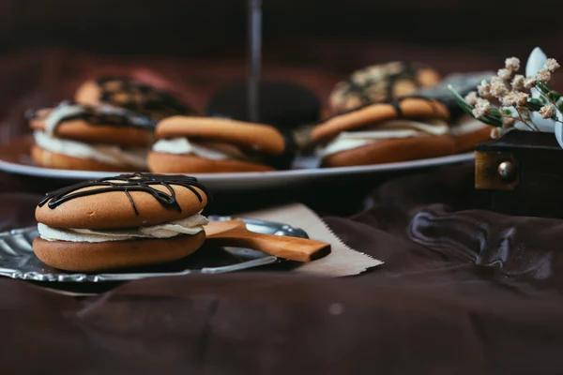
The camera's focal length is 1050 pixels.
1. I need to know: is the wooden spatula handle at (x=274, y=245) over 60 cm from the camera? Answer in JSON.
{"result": false}
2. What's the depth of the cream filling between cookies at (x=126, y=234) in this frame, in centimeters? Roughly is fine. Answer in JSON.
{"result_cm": 44}
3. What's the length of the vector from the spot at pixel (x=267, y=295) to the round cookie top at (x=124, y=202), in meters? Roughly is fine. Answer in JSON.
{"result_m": 0.08}
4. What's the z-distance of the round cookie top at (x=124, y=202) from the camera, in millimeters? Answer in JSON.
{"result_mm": 439}
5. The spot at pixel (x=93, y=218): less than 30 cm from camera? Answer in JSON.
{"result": false}
